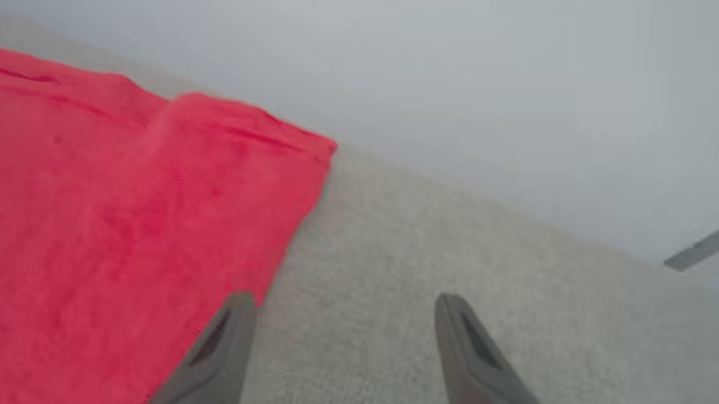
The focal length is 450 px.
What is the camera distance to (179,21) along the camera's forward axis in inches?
15.42

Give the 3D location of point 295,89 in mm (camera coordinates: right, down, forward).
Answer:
(-58, -102, 419)

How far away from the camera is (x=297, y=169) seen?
25.1cm

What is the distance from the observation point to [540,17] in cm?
30.8

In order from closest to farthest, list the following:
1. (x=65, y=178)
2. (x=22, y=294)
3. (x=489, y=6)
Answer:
(x=22, y=294)
(x=65, y=178)
(x=489, y=6)

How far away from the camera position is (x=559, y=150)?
1.295 ft

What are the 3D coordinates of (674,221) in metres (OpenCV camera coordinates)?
(0.287, 0.018, 0.423)

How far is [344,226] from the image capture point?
0.230 metres

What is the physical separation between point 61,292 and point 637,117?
1.254 ft

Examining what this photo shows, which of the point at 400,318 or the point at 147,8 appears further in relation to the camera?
the point at 147,8

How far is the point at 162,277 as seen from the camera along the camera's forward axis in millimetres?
195

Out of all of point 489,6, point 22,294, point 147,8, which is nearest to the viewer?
point 22,294

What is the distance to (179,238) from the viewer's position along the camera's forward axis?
0.685ft

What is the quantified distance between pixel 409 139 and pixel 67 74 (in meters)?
0.279

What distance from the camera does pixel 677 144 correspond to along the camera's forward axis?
1.168 ft

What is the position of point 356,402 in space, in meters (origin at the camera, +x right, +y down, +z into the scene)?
(-0.001, 0.082, 0.181)

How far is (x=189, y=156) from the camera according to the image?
23.6 centimetres

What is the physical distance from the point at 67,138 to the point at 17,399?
0.130 meters

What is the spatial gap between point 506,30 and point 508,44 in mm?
11

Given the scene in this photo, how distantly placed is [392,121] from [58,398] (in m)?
0.332

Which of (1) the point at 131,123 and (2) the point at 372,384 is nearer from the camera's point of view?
(2) the point at 372,384

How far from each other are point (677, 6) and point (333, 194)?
23.3cm

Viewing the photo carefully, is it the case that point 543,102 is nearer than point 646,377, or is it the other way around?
point 646,377
